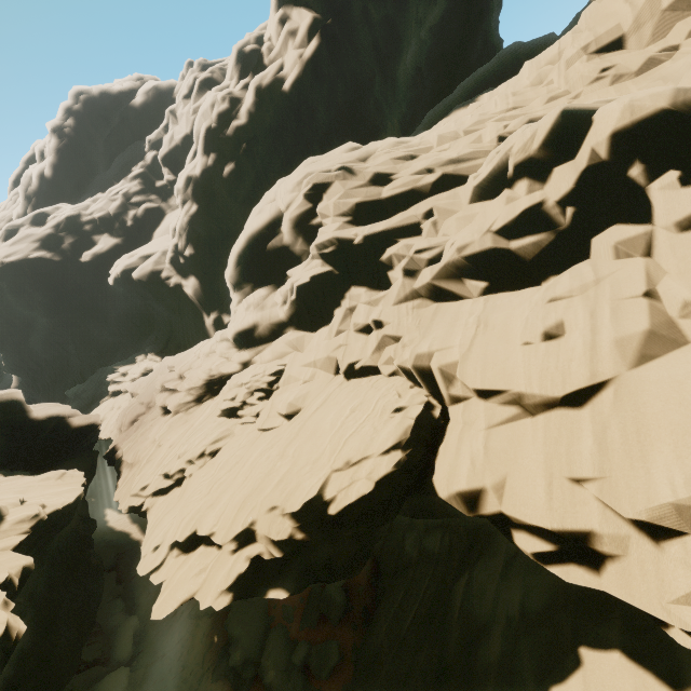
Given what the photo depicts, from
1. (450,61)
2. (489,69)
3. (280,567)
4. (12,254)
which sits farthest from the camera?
(12,254)

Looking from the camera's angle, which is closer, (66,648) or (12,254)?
(66,648)

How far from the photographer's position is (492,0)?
42062 mm

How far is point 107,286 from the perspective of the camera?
170ft

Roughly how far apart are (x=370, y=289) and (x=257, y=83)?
31.7m

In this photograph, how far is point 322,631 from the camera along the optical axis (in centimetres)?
1652

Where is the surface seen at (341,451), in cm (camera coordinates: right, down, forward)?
(-11, 322, 1045)

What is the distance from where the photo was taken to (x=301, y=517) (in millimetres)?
9555

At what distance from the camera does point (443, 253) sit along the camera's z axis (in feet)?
45.5

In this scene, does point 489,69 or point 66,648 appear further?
point 489,69

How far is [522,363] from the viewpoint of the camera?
8797mm

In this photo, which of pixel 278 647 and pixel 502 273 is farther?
pixel 278 647

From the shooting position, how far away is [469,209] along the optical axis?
14102 mm

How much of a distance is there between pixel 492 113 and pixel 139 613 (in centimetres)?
4011

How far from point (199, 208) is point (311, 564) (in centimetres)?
4069

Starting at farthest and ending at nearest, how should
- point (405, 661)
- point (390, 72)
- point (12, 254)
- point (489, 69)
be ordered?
point (12, 254), point (390, 72), point (489, 69), point (405, 661)

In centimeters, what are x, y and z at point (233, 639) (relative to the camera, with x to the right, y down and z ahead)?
(-624, 1643, 1930)

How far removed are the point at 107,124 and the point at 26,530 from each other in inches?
3511

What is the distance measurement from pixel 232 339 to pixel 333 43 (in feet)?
95.1

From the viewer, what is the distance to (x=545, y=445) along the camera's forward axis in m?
7.74

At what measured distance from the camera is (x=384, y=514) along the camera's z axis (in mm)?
10984

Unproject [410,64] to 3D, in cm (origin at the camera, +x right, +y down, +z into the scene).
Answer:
(834, -3590, 4409)

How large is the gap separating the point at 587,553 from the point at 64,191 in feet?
322
